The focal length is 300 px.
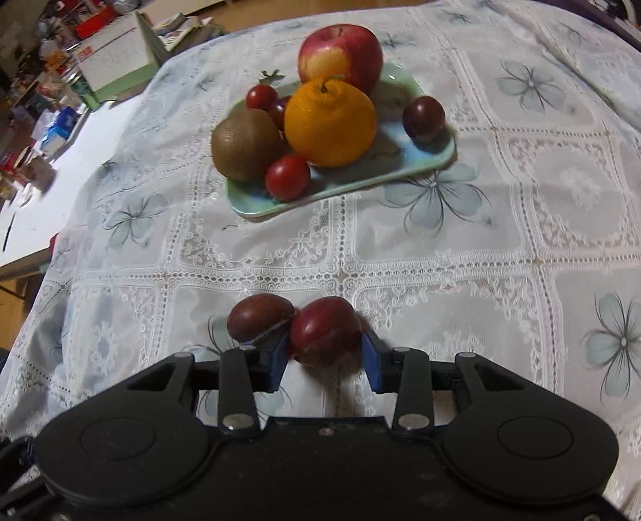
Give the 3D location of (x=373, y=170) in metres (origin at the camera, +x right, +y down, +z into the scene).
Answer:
(0.036, -0.072, 0.219)

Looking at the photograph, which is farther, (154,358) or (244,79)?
(244,79)

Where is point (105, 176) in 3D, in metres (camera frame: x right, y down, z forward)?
(-0.326, -0.130, 0.333)

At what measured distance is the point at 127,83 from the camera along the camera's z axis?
56.2 centimetres

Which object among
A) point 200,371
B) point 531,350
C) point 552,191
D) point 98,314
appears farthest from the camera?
point 98,314

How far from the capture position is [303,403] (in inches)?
6.49

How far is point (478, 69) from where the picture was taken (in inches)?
9.04

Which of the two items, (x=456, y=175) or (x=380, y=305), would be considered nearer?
(x=380, y=305)

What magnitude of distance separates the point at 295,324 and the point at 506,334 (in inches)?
4.85

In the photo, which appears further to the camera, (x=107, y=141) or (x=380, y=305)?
(x=107, y=141)

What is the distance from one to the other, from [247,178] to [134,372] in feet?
0.567

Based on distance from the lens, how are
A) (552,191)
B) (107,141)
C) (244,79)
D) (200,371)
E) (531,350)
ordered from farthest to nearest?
1. (107,141)
2. (244,79)
3. (552,191)
4. (531,350)
5. (200,371)

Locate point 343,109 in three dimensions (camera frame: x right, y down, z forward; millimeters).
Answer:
(11, -102, 177)

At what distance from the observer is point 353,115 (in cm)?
18.1

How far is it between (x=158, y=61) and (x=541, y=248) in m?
0.851

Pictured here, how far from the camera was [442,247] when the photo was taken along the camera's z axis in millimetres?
182

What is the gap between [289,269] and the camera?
20.2 centimetres

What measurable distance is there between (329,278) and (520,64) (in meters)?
0.302

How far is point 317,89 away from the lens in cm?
17.4

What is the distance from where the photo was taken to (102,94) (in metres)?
0.580

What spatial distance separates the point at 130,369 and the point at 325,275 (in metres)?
0.165

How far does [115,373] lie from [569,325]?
0.328 m

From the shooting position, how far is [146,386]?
0.067 metres
